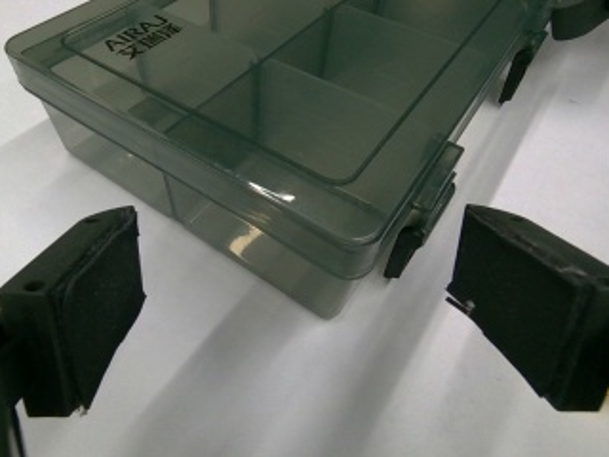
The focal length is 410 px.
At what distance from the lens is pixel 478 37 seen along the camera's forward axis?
15.1cm

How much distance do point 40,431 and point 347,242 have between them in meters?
0.094

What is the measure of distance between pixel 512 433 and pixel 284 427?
62 mm

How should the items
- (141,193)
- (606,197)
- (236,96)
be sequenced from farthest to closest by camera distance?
(606,197)
(141,193)
(236,96)

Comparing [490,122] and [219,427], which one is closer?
[219,427]

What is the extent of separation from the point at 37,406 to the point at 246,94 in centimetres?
9.6

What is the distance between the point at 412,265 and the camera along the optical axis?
0.146 m

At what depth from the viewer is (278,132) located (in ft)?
0.376

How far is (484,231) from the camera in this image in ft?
0.287

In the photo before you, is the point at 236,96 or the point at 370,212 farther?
the point at 236,96

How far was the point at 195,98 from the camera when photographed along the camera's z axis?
12.1 centimetres

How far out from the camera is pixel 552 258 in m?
0.074

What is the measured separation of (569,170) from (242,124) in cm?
14.5

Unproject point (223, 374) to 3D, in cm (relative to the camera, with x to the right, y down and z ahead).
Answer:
(-2.3, 4.2, 11.7)

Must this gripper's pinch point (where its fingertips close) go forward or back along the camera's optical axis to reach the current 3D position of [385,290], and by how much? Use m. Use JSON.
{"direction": "forward", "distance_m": 0.025}

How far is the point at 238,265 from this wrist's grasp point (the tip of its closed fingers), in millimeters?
34

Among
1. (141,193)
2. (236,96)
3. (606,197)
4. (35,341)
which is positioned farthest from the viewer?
(606,197)

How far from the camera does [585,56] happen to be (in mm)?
240

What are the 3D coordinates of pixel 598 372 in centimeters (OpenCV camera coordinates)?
(4.7, 2.3, 7.0)

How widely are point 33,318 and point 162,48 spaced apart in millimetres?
105

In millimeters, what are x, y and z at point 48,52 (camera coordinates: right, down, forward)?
(-83, -58, 128)

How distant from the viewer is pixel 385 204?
0.102 metres

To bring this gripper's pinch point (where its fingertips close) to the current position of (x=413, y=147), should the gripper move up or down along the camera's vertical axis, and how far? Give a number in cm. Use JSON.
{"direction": "up", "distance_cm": 2.9}

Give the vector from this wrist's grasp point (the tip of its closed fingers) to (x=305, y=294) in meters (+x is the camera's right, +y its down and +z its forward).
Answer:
(0.000, 0.012, 0.012)

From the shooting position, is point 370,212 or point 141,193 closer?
point 370,212

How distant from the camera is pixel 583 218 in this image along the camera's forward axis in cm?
16.6

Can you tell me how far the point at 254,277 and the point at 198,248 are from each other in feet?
0.074
